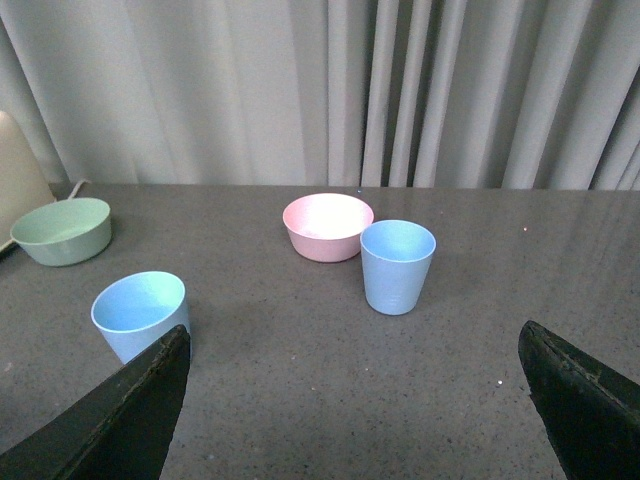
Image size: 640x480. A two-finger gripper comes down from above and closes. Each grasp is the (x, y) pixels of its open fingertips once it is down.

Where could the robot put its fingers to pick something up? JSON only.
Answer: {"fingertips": [[353, 257], [437, 267]]}

